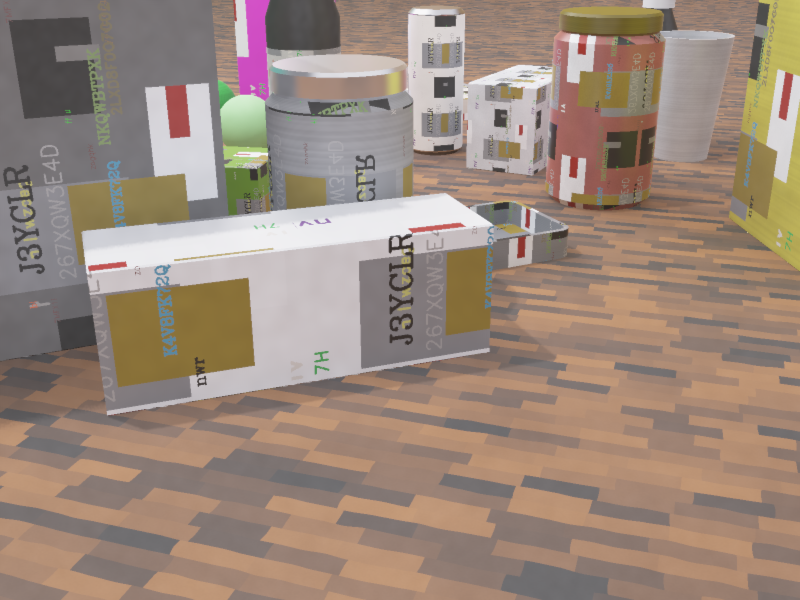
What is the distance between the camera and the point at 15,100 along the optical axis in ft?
1.401

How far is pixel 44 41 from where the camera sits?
423 mm

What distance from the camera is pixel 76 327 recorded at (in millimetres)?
476

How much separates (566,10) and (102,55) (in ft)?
1.250

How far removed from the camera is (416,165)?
842mm

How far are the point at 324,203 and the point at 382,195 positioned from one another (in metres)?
0.032

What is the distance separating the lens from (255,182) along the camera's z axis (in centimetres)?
63.0

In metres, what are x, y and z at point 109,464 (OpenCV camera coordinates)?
(-0.120, 0.068, 0.377)

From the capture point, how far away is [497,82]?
80.1 centimetres

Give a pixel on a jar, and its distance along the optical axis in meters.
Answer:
(604, 106), 0.672 meters

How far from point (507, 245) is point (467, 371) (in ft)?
0.500

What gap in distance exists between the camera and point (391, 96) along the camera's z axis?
1.578ft

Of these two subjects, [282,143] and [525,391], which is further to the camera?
[282,143]

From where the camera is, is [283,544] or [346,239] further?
[346,239]

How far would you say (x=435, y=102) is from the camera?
2.804 ft

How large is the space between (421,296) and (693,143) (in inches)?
19.39

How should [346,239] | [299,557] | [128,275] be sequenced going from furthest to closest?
1. [346,239]
2. [128,275]
3. [299,557]

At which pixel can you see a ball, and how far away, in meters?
(244, 122), 0.847 meters

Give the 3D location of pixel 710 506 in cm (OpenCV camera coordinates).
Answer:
(11.9, 7.9, 34.8)
